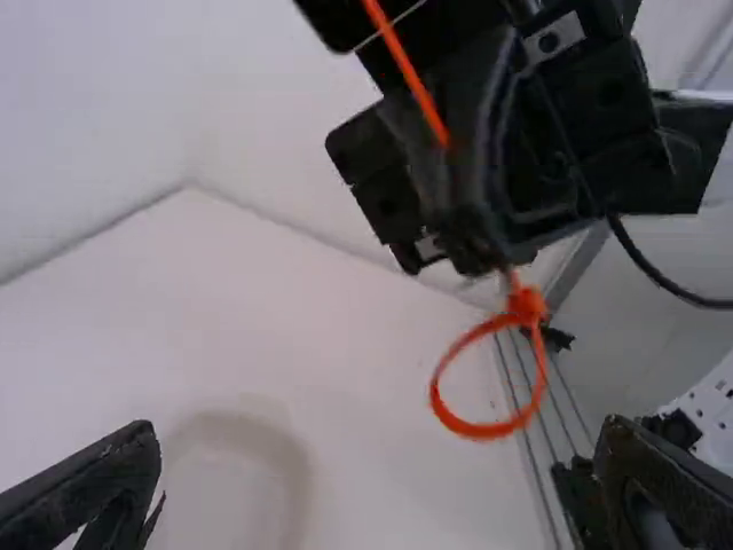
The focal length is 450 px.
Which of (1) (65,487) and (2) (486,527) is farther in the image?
(2) (486,527)

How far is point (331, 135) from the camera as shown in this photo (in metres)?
0.158

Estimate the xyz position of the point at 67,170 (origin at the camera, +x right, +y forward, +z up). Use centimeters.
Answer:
(-38.6, 55.2, 13.6)

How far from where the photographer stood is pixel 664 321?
96.3 centimetres

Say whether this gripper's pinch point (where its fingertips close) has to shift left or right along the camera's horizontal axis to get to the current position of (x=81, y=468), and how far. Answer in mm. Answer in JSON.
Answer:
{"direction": "left", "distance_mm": 48}

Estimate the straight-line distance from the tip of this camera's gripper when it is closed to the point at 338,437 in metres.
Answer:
0.435

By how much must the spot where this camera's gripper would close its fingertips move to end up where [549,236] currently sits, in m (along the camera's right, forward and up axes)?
(0.047, 0.027, 0.046)

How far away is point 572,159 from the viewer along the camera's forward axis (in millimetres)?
138

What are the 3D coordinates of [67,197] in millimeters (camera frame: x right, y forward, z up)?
(-400, 572, 106)

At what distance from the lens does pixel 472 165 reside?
3.48 inches

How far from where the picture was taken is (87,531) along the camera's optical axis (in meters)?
0.080

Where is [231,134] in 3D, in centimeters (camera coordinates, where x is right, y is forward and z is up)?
(-28.5, 87.9, 28.6)

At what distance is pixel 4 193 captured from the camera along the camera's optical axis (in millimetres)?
470

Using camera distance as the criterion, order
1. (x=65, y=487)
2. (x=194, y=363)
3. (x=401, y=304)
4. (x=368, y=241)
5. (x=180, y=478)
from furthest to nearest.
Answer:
1. (x=368, y=241)
2. (x=401, y=304)
3. (x=194, y=363)
4. (x=180, y=478)
5. (x=65, y=487)

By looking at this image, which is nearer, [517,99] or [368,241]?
[517,99]

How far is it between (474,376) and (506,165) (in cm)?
63.9

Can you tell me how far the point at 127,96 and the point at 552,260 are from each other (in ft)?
2.630

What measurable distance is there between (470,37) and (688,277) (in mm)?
991

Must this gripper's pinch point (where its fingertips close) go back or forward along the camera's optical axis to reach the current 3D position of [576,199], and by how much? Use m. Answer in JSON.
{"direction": "forward", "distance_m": 0.040}

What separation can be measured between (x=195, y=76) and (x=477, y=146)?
0.844 metres

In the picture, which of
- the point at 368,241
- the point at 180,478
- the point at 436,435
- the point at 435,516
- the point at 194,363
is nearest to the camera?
the point at 180,478

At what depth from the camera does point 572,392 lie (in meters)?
0.744

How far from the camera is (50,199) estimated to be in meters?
0.544

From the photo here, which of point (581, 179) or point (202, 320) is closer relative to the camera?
point (581, 179)

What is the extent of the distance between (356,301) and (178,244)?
306 mm

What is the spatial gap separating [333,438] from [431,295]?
0.487 meters

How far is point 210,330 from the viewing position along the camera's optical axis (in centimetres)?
56.9
